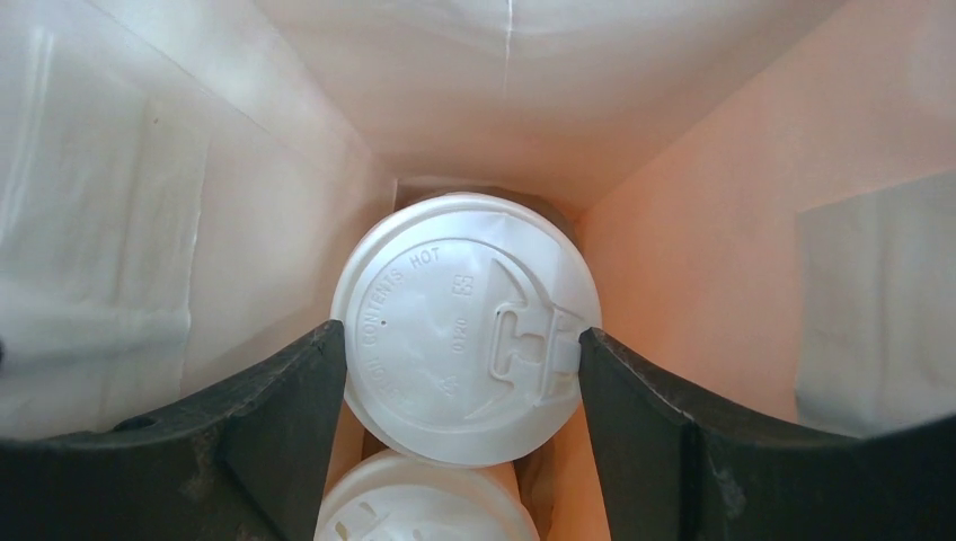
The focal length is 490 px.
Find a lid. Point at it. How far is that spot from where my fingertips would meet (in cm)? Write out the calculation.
Where the fingertips would meet: at (462, 336), depth ≈ 14.9 cm
Lid: at (466, 307), depth ≈ 14.8 cm
Forward = object depth - fingertip depth = 14.8 - 14.9 = -0.1 cm
Right of the fingertips ≈ 0.1 cm
Down from the fingertips ≈ -0.9 cm
Total distance = √(forward² + right² + down²) = √((-0.1)² + 0.1² + (-0.9)²) = 0.9 cm
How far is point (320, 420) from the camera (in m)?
0.120
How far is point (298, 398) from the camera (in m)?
0.105
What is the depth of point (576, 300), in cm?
15.1
